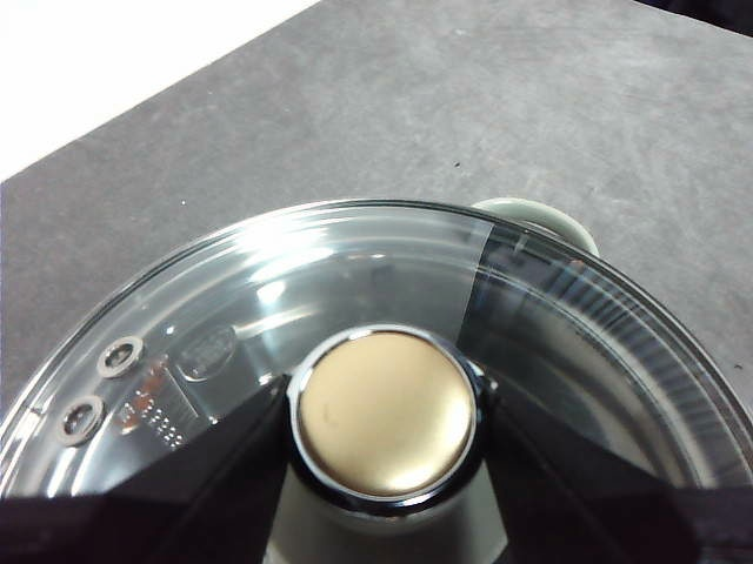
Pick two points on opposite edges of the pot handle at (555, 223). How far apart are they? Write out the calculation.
True size ≈ 5.3 cm
Endpoints: (491, 198), (592, 238)
Size in pixels = √((592 − 491)² + (238 − 198)²) = 109 px
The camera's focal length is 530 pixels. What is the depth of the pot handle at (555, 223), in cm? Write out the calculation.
Distance = focal length × true size / size in pixels = 530 × 5.3 / 109 = 25.8 cm
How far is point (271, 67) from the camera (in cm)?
54.8
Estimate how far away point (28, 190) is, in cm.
43.7
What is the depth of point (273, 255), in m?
0.206
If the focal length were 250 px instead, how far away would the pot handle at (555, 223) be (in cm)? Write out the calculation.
Distance = focal length × true size / size in pixels = 250 × 5.3 / 109 = 12.2 cm
